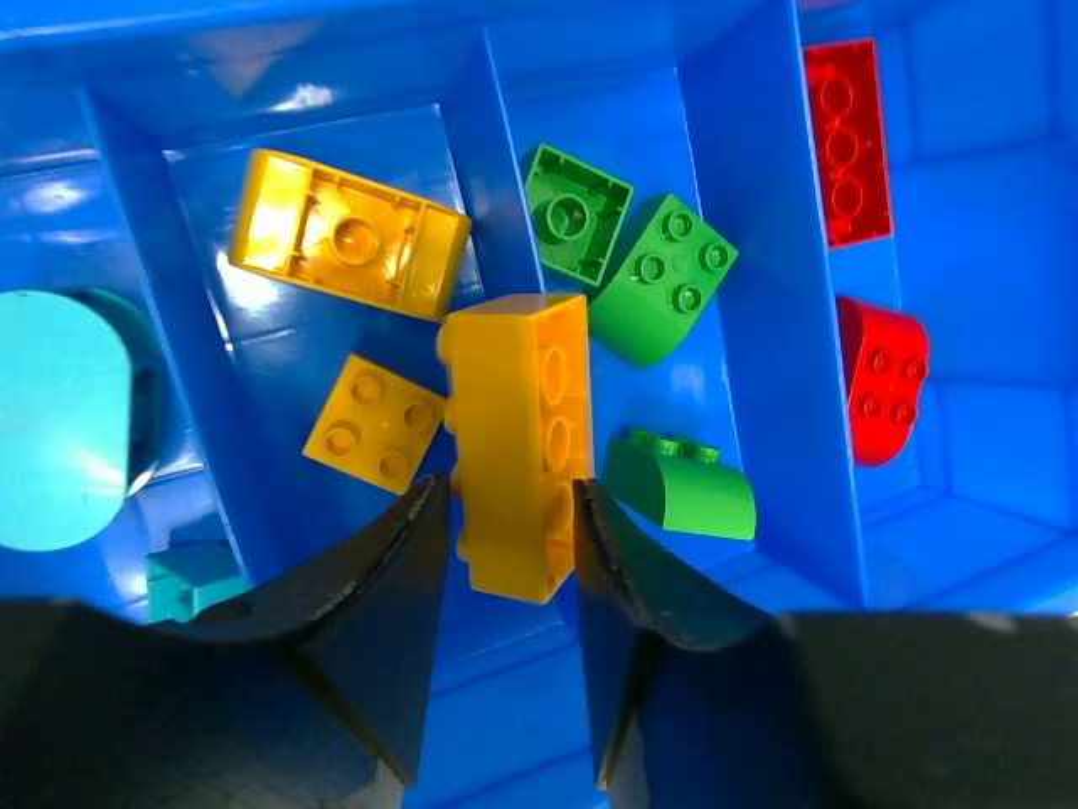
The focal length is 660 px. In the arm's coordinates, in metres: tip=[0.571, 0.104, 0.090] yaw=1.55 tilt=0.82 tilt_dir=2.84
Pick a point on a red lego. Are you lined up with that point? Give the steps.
Red lego: pixel (885, 344)
Spot straight below the gripper: (510, 487)
Error right in the picture ≈ 0.153 m
Error up in the picture ≈ 0.033 m
Picture right, in the arm's axes = (cos(yaw), sin(yaw)) = (cos(1.55), sin(1.55)) = (0.021, 1.000)
Picture up, in the arm's axes = (-sin(yaw), cos(yaw)) = (-1.000, 0.021)
Move = error right * picture right + error up * picture up = 0.153 * (0.021, 1.000) + 0.033 * (-1.000, 0.021) = (-0.030, 0.154) m
Goal = tip + move = (0.571, 0.104) + (-0.030, 0.154) = (0.541, 0.258) m
Length of the move = sqrt((-0.030)^2 + 0.154^2) = 0.157 m
Lined up (within 0.02 m)? 0.157 >= 0.02, so no
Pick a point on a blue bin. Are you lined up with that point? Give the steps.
Blue bin: pixel (137, 105)
Spot straight below the gripper: (510, 487)
Error right in the picture ≈ -0.078 m
Error up in the picture ≈ 0.081 m
Picture right, in the arm's axes = (cos(yaw), sin(yaw)) = (cos(1.55), sin(1.55)) = (0.021, 1.000)
Picture up, in the arm's axes = (-sin(yaw), cos(yaw)) = (-1.000, 0.021)
Move = error right * picture right + error up * picture up = -0.078 * (0.021, 1.000) + 0.081 * (-1.000, 0.021) = (-0.083, -0.076) m
Goal = tip + move = (0.571, 0.104) + (-0.083, -0.076) = (0.488, 0.028) m
Length of the move = sqrt((-0.083)^2 + (-0.076)^2) = 0.113 m
Lined up (within 0.02 m)? 0.113 >= 0.02, so no
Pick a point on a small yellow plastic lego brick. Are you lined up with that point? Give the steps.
Small yellow plastic lego brick: pixel (324, 228)
Spot straight below the gripper: (510, 487)
Error right in the picture ≈ -0.040 m
Error up in the picture ≈ 0.062 m
Picture right, in the arm's axes = (cos(yaw), sin(yaw)) = (cos(1.55), sin(1.55)) = (0.021, 1.000)
Picture up, in the arm's axes = (-sin(yaw), cos(yaw)) = (-1.000, 0.021)
Move = error right * picture right + error up * picture up = -0.040 * (0.021, 1.000) + 0.062 * (-1.000, 0.021) = (-0.063, -0.039) m
Goal = tip + move = (0.571, 0.104) + (-0.063, -0.039) = (0.508, 0.065) m
Length of the move = sqrt((-0.063)^2 + (-0.039)^2) = 0.074 m
Lined up (within 0.02 m)? 0.074 >= 0.02, so no
